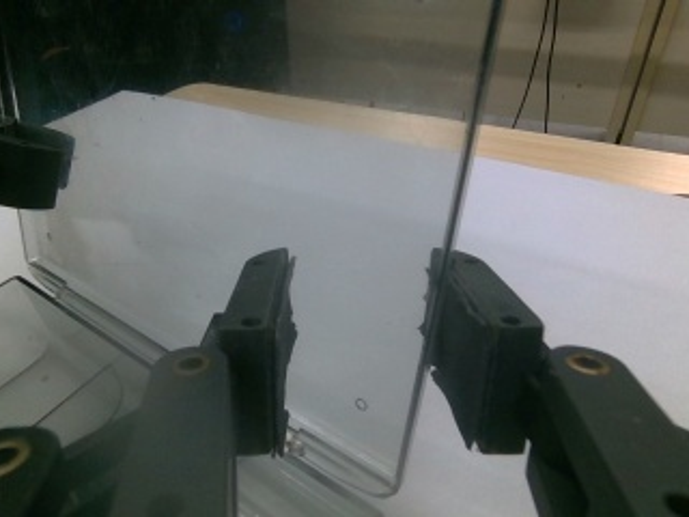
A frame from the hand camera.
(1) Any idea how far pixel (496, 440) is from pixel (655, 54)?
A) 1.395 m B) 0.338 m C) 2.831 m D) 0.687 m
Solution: A
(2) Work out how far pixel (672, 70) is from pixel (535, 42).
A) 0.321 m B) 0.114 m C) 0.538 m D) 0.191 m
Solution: A
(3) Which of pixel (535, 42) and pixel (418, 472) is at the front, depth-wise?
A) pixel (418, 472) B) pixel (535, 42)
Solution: A
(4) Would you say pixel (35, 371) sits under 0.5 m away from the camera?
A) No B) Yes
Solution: B
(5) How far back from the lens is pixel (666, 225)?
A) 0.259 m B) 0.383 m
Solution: A
